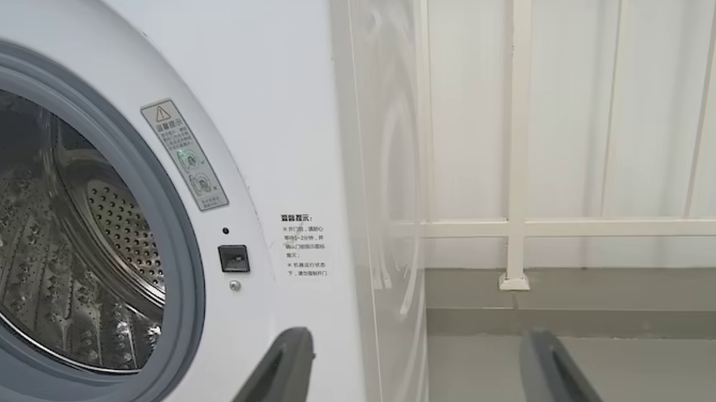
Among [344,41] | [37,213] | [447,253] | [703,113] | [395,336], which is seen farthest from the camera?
[447,253]

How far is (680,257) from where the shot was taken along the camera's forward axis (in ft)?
4.368

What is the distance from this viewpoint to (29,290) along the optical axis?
753mm

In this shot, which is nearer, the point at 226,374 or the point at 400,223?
the point at 226,374

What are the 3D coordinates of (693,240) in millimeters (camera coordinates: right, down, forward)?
(876, 97, 1314)

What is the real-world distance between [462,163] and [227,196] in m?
1.012

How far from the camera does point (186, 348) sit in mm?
445

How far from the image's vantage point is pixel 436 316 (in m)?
1.230

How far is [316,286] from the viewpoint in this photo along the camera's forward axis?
38.7 cm

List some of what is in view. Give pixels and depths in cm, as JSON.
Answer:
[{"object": "white washing machine", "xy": [272, 35], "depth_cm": 35.6}]

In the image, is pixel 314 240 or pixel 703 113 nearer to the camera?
pixel 314 240

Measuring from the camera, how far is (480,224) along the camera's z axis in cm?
130.7

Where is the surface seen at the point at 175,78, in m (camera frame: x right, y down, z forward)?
(-0.125, -0.082, 0.392)

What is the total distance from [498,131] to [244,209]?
3.338ft

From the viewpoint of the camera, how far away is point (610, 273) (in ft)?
4.399

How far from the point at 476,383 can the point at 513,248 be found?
405mm

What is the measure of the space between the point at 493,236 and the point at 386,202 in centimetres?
87.3

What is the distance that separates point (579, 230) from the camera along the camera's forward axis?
125.8cm
